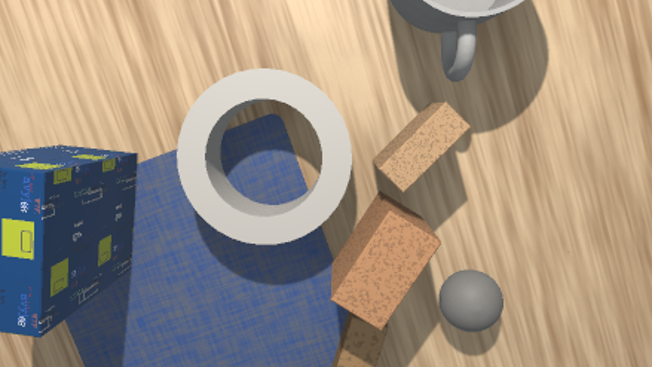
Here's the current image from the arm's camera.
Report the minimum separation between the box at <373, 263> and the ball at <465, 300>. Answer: 35 mm
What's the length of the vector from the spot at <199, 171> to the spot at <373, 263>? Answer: 127 mm
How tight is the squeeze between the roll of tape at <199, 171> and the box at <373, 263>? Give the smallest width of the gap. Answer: 23 mm
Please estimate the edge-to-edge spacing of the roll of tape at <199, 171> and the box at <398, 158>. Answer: 16 mm
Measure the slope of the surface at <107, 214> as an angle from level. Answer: 90 degrees
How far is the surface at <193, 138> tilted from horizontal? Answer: 0 degrees
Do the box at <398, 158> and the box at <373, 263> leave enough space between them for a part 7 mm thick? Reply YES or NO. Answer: YES
